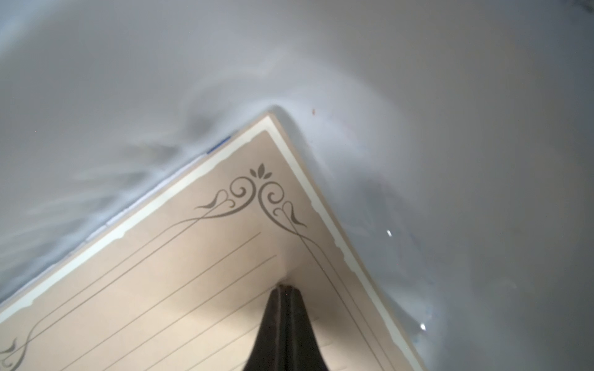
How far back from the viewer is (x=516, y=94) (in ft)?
0.279

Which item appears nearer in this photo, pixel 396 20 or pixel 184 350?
pixel 396 20

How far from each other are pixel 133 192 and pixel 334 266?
3.66 inches

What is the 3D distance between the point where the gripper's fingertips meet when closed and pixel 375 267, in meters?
0.042

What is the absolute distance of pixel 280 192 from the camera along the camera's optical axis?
89mm

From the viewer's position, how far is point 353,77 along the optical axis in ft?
0.270

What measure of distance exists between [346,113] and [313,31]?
0.031 metres

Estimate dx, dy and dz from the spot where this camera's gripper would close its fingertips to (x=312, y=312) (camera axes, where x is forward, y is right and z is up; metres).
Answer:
(0.002, 0.011, -0.006)

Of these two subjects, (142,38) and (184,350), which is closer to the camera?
(142,38)

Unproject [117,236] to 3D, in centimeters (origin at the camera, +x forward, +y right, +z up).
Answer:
(9.1, -7.5, -2.2)

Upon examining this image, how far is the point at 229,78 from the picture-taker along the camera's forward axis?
0.082m

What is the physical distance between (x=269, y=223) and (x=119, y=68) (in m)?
0.081

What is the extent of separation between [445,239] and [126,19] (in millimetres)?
155

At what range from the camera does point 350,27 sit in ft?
0.260

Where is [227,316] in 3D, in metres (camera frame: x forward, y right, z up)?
(0.098, -0.028, -0.059)

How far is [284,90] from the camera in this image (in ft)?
0.271

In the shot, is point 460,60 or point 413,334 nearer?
point 460,60

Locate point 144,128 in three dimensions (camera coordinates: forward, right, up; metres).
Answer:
(0.084, -0.058, 0.020)

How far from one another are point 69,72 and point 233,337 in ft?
0.408

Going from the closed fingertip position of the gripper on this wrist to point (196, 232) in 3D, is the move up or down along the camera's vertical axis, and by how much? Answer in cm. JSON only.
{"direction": "up", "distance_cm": 3.0}

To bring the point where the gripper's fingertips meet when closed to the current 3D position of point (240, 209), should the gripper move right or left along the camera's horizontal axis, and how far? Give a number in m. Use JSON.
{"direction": "left", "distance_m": 0.021}

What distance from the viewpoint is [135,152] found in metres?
0.086

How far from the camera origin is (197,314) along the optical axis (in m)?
0.097

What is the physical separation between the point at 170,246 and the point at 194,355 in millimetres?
53

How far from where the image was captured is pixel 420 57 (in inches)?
3.23
